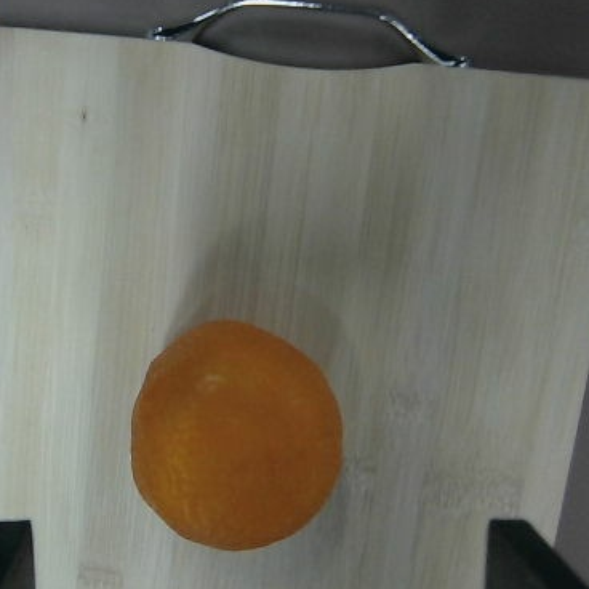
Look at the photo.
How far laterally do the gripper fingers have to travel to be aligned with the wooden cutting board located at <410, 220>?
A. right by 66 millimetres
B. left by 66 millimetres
A.
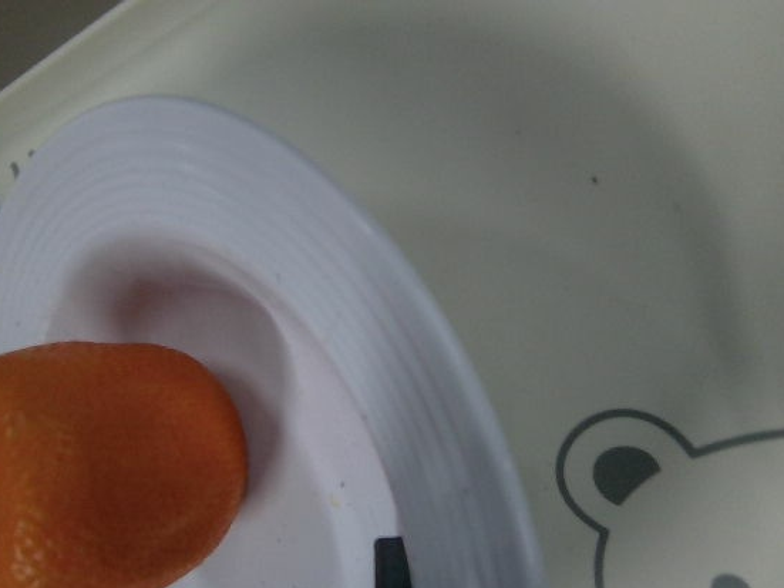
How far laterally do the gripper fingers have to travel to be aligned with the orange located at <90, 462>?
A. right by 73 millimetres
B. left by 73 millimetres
B.
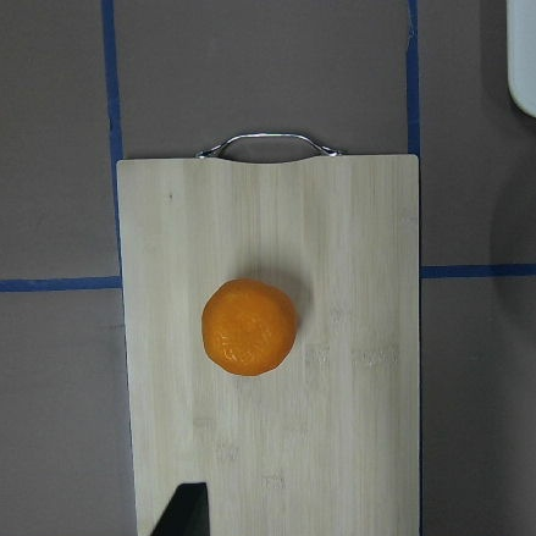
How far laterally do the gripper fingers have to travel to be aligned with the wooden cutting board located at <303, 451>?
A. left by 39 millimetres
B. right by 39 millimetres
A.
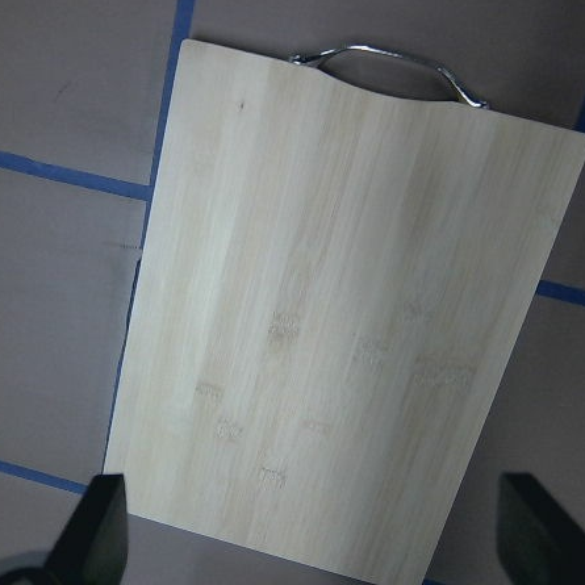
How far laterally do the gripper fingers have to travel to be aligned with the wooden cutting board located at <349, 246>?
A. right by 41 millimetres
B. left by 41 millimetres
A.
